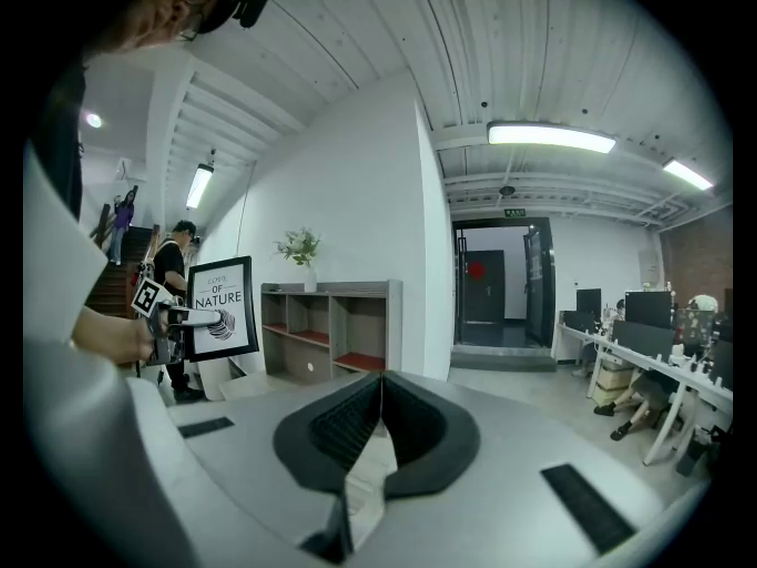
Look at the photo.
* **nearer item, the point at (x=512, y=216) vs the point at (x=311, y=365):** The point at (x=311, y=365)
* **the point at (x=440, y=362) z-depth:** 1.1 metres
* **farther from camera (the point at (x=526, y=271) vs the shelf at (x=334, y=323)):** The point at (x=526, y=271)
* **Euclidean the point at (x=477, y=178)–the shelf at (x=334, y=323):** 2.3 metres
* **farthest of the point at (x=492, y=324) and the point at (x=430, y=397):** The point at (x=492, y=324)
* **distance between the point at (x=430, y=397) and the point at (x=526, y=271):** 3.8 metres
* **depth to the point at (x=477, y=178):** 1.7 metres
